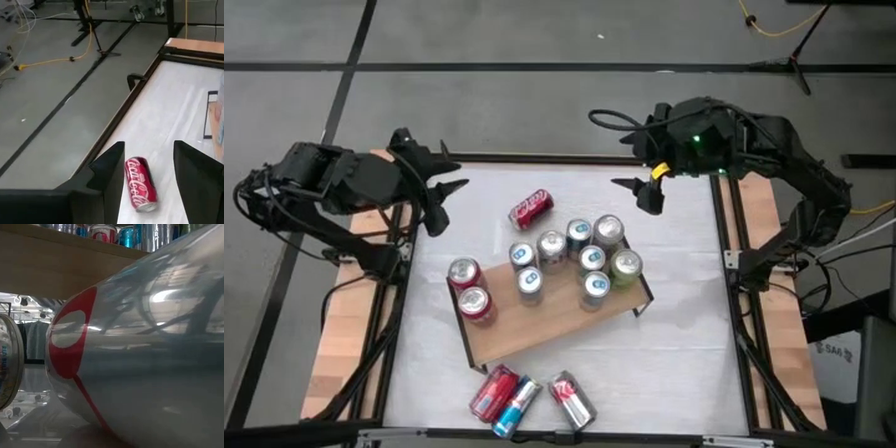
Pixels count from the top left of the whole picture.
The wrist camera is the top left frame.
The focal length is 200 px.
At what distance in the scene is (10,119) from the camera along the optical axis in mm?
2238

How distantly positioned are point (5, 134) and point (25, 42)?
197.5cm

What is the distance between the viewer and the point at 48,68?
2.715 meters

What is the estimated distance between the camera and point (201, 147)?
543 mm

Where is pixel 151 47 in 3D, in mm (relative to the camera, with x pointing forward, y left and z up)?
(2430, -486, 793)

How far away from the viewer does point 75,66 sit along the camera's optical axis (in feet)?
8.473

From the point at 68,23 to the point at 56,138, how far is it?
243.4 centimetres

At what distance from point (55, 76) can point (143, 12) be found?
1616mm

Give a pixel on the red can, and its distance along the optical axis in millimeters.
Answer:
(141,184), 459 millimeters

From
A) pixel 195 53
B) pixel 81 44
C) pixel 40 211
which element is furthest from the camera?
pixel 81 44

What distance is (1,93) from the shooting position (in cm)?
262.8

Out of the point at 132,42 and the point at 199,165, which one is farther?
the point at 132,42

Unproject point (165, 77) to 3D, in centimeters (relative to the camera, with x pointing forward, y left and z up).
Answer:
(76.8, -21.0, 13.4)

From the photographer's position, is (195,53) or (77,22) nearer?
(195,53)

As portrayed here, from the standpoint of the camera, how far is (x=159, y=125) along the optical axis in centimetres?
63.2

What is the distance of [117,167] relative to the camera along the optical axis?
0.079 meters

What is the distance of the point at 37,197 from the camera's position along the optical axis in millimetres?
36

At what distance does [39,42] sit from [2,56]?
587mm
